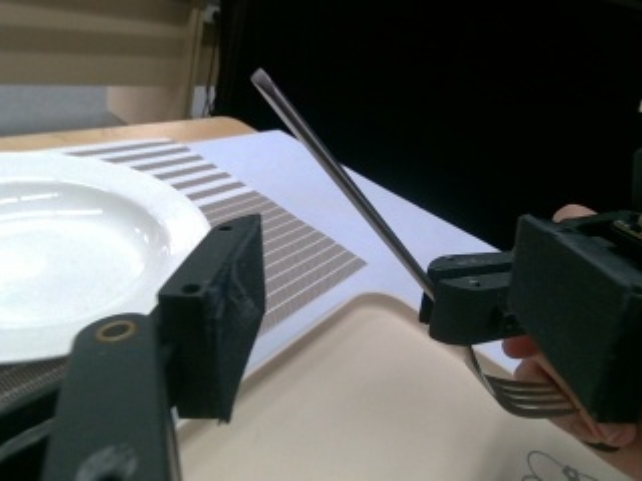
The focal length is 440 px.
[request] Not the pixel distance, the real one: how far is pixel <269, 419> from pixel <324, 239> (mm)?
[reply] approx 214 mm
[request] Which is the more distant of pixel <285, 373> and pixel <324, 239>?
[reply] pixel <324, 239>
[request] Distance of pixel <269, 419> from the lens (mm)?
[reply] The camera is 247 mm from pixel <269, 419>.
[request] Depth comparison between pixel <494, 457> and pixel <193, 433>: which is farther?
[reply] It's pixel <494, 457>.
